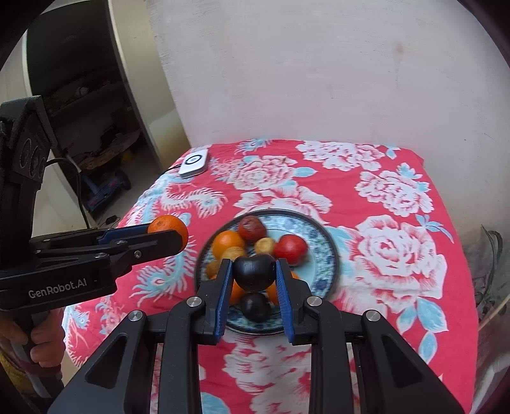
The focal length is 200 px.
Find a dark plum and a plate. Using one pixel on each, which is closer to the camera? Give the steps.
Dark plum: pixel (254, 270), depth ~ 11.4 cm
Plate: pixel (322, 254), depth ~ 18.9 cm
Comparison: 11.4 < 18.9
Closer to the camera: dark plum
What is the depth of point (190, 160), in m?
0.411
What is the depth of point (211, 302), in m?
0.080
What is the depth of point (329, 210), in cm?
24.4
